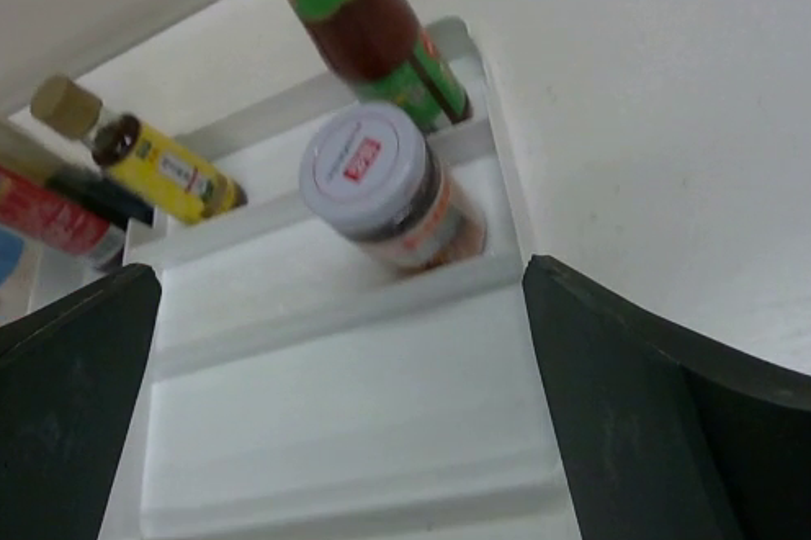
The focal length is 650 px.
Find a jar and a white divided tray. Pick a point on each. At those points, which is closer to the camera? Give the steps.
Jar: pixel (375, 180), depth ~ 28.1 cm
White divided tray: pixel (322, 388), depth ~ 35.6 cm
Comparison: 28.1 < 35.6
Closer: jar
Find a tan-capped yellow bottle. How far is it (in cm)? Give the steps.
Pixel: (138, 156)
Edge pixels: (36, 91), (225, 211)
Size in pixels = sqrt((225 - 36)**2 + (211 - 91)**2) = 224 px
True size ~ 13.6 cm
Depth = focal length * true size / size in pixels = 650 * 13.6 / 224 = 39.5 cm
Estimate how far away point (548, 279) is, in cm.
13.0
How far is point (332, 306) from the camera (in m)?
0.349
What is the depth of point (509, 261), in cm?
31.2
